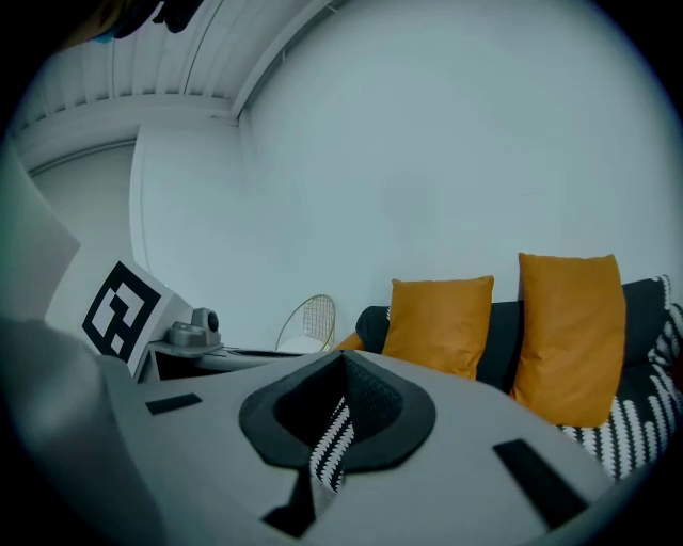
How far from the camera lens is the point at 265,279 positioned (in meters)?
1.314

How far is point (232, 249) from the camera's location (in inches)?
44.78

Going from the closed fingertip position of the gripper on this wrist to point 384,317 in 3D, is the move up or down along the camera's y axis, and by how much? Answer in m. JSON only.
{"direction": "down", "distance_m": 0.165}

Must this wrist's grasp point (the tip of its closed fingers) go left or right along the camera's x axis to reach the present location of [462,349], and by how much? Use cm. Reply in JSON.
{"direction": "right", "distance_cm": 34.6}

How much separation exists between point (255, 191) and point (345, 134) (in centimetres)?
94.9

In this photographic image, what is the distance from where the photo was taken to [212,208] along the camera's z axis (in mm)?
1035

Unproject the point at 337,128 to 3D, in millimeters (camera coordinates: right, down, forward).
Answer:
(-30, -752, 681)

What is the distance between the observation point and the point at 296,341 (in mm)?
1037

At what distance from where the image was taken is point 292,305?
4.013 feet

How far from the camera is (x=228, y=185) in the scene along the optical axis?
1.128m

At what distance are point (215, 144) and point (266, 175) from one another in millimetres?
708

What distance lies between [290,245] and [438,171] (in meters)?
0.955

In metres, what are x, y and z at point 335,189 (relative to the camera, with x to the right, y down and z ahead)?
(-0.040, -0.431, 0.785)

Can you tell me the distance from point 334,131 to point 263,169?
74.0 cm

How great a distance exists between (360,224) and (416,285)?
15.38 inches

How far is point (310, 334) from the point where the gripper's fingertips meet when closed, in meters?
1.123

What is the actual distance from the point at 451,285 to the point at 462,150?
489 millimetres

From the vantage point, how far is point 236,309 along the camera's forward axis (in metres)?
1.112

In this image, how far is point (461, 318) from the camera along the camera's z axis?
0.408 meters

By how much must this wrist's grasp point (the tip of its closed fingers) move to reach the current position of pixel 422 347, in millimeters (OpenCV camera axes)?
(249, 179, 336)

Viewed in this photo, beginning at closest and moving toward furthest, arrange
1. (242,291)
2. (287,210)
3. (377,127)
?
(377,127)
(287,210)
(242,291)

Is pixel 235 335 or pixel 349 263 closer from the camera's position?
pixel 349 263

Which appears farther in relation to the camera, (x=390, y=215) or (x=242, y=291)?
(x=242, y=291)

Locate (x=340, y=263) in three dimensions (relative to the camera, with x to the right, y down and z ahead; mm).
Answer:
(-13, -43, 875)

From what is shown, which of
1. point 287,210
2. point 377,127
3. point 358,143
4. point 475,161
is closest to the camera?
point 475,161

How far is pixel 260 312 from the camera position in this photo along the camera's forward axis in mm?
1252
